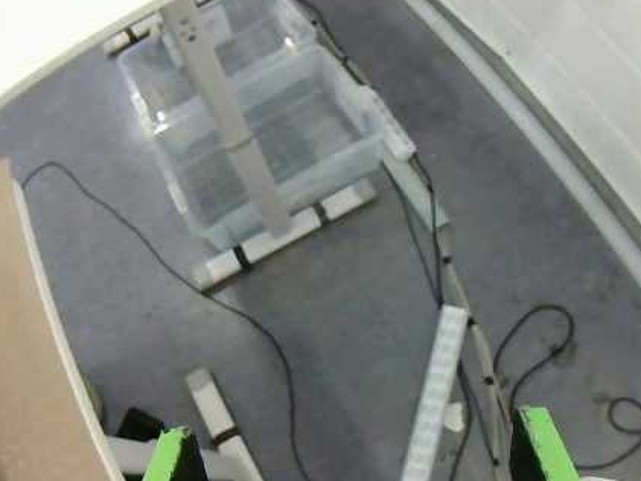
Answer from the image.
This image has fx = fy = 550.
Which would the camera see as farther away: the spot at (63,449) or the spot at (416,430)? Of the spot at (63,449) and the spot at (416,430), the one farther from the camera is the spot at (416,430).
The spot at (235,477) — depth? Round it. The distance between the lens and the spot at (235,477) is 107 centimeters.
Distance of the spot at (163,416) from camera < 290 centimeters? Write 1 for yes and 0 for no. 1
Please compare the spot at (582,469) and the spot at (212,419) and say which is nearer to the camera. The nearer to the camera, of the spot at (582,469) and the spot at (212,419), is the spot at (582,469).
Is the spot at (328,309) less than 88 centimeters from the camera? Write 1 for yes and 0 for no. 0
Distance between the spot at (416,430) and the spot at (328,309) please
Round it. Straight-line distance, the spot at (416,430) to the spot at (328,309): 35 centimeters.
